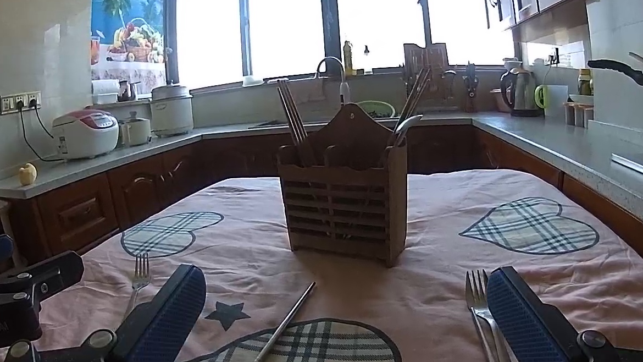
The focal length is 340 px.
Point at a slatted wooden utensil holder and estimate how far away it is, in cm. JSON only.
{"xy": [342, 198], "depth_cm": 39.6}
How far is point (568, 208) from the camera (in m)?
0.458
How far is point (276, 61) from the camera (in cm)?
239.1
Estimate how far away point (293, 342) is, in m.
0.262
